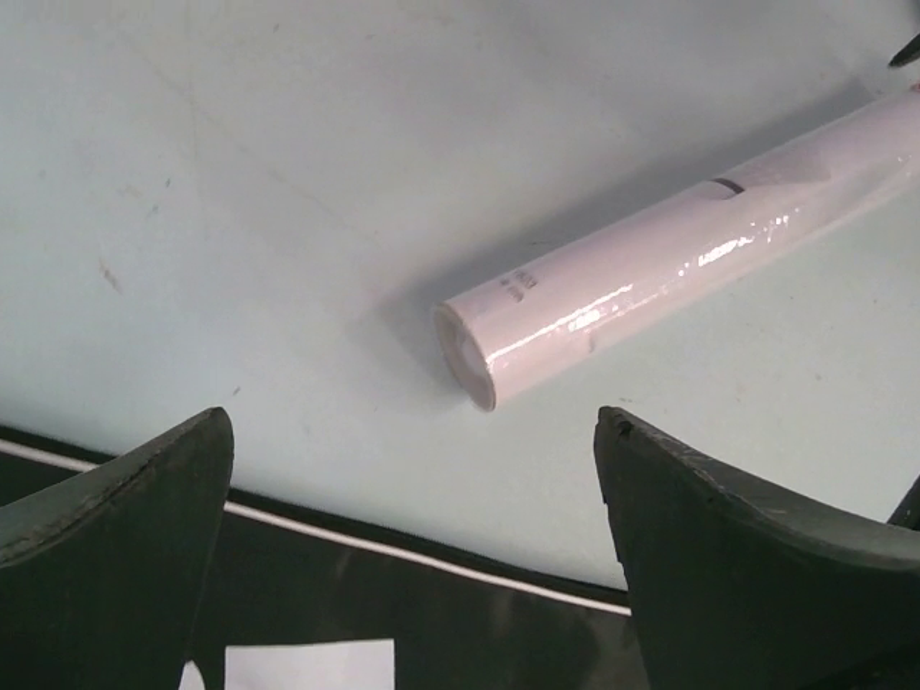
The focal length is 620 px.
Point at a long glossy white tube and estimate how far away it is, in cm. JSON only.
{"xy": [545, 315], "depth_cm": 32.0}
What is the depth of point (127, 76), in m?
0.39
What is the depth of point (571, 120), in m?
0.42
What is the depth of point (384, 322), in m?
0.37
